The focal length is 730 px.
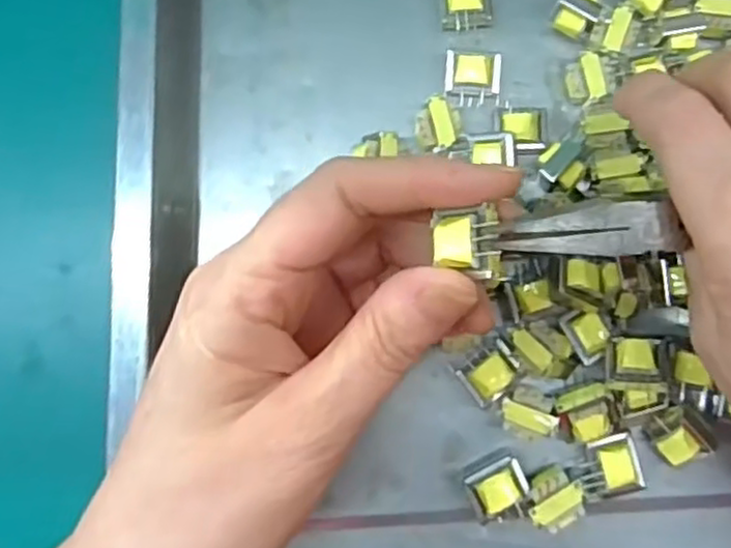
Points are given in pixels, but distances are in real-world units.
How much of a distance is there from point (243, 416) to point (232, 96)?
0.14 meters

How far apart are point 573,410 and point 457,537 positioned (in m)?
0.06

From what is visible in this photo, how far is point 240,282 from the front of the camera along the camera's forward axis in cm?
17.8

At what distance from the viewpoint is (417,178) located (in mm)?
177

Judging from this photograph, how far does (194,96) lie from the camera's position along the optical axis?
0.27 meters

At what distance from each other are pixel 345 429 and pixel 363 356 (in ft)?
0.06

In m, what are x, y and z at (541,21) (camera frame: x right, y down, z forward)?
(0.068, -0.098, 0.263)

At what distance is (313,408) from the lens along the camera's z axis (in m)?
0.18

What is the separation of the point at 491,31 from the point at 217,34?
102mm

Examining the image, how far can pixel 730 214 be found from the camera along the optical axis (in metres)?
0.16

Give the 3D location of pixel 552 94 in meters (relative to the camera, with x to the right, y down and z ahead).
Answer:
(0.071, -0.068, 0.262)

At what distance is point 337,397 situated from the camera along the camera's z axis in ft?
0.60

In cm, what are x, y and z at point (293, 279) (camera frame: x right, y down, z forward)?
(-1.6, 0.0, 18.4)

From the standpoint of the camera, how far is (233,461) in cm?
18.0

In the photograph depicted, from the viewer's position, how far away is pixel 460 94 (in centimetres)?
25.4

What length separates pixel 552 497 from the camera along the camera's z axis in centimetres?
24.8

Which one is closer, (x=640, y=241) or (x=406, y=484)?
(x=640, y=241)

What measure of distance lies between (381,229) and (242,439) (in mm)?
67

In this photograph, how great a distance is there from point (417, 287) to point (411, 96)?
112 millimetres
